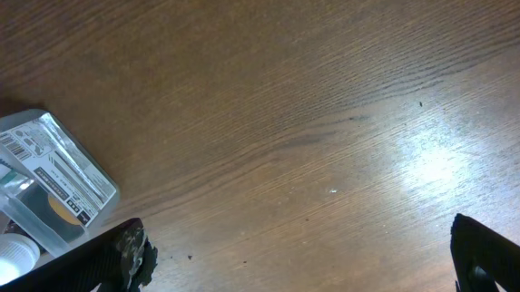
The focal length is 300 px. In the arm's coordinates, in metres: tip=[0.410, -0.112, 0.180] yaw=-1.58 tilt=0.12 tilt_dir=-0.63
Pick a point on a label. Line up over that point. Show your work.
Label: pixel (67, 174)
Going straight down, the gripper lands at: (274, 99)
Gap right in the picture ≈ -0.172 m
Gap up in the picture ≈ -0.051 m
Picture right, in the arm's axes = (cos(yaw), sin(yaw)) = (cos(-1.58), sin(-1.58)) = (-0.009, -1.000)
Picture up, in the arm's axes = (-sin(yaw), cos(yaw)) = (1.000, -0.009)
Move = gap right × picture right + gap up × picture up = -0.172 × (-0.009, -1.000) + (-0.051) × (1.000, -0.009) = (-0.049, 0.172) m
New position = tip + move = (0.410, -0.112) + (-0.049, 0.172) = (0.361, 0.060) m
Length of the move = √((-0.049)² + 0.172²) = 0.179 m
Lined up before moving (within 0.02 m)? 0.179 ≥ 0.02, so no
